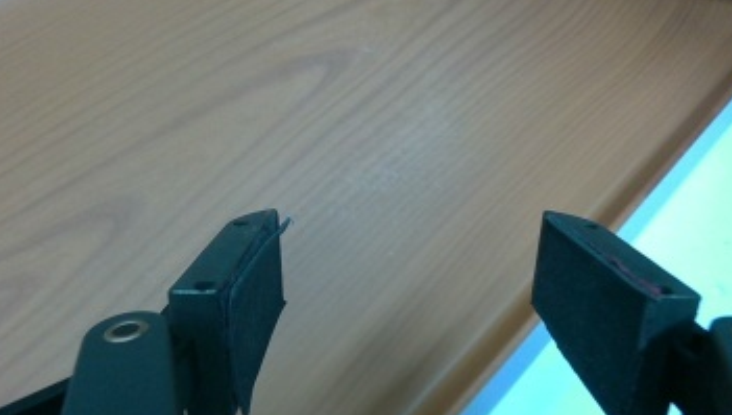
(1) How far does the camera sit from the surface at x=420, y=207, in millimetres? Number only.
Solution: 159
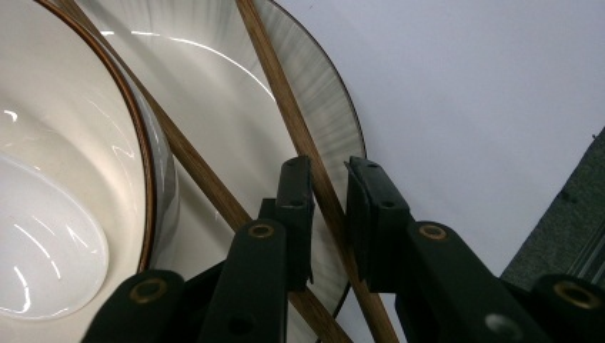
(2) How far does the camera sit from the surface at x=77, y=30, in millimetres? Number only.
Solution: 70
